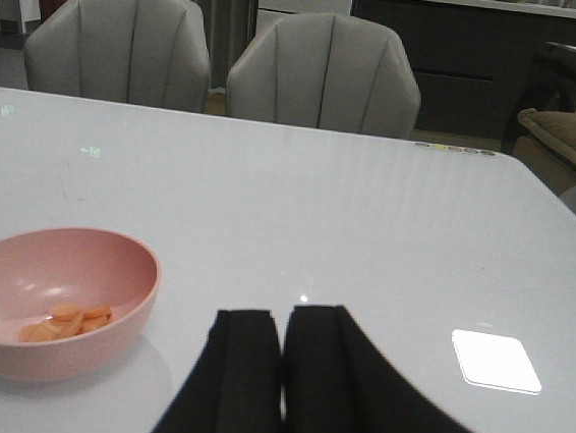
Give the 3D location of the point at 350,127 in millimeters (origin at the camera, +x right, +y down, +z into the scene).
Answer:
(163, -231, 1310)

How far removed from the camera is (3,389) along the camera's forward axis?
0.31m

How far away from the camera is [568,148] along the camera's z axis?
138.9 cm

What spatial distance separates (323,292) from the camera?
0.45 metres

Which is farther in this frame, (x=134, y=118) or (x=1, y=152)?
(x=134, y=118)

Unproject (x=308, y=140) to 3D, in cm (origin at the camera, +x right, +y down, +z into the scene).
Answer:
(3.5, -12.9, 84.4)

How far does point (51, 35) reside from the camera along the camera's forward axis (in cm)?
126.3

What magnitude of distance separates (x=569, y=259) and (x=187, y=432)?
1.935 ft

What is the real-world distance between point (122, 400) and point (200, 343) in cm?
7.0

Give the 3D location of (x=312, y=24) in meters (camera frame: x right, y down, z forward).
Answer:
(0.064, -0.495, 1.297)

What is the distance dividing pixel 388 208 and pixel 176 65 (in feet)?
2.86

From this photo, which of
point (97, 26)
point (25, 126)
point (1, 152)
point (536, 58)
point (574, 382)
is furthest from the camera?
point (536, 58)

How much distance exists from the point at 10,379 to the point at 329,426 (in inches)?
12.07

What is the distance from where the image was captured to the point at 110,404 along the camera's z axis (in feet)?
1.03

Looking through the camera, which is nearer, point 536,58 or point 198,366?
point 198,366

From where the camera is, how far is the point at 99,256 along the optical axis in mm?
389

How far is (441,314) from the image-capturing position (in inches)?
17.55

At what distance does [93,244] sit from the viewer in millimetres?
389

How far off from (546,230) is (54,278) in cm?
55.3

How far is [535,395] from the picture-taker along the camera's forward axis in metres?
0.37

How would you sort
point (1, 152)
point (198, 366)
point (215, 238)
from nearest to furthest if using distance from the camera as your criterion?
point (198, 366), point (215, 238), point (1, 152)

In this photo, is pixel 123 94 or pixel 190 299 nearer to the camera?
pixel 190 299

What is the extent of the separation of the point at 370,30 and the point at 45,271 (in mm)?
1118
